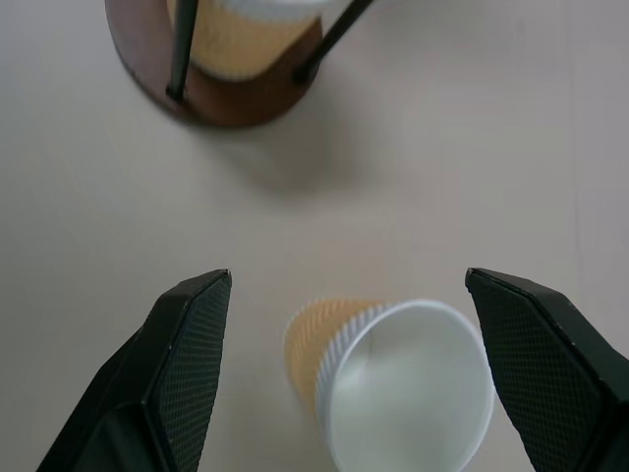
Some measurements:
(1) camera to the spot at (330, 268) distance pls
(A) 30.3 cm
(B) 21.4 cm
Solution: (B) 21.4 cm
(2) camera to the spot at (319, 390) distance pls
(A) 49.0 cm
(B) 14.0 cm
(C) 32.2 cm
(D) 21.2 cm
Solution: (B) 14.0 cm
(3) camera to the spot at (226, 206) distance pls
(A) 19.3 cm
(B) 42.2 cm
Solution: (A) 19.3 cm
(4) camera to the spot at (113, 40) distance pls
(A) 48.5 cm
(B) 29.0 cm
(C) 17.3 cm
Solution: (C) 17.3 cm
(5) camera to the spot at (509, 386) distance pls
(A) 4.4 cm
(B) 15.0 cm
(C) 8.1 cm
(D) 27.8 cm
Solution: (C) 8.1 cm
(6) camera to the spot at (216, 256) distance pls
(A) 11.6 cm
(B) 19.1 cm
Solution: (B) 19.1 cm
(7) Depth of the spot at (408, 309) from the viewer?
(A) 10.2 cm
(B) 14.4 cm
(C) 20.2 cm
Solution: (B) 14.4 cm
